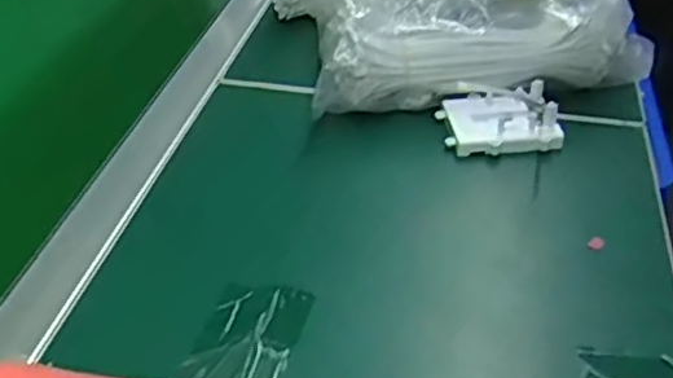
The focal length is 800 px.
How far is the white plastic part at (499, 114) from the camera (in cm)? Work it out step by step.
Edges: (436, 118), (558, 107)
Physical span ~ 9.4 cm
Apparent span = sqrt((558 - 436)**2 + (118 - 107)**2) = 122 px
Distance from the camera = focal length * physical span / apparent span = 800 * 9.4 / 122 = 61.6 cm
